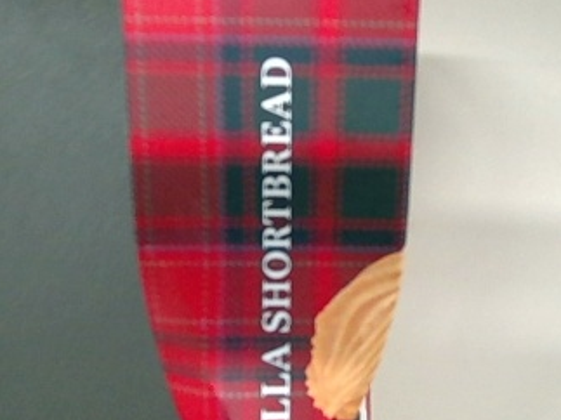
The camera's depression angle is 83°.
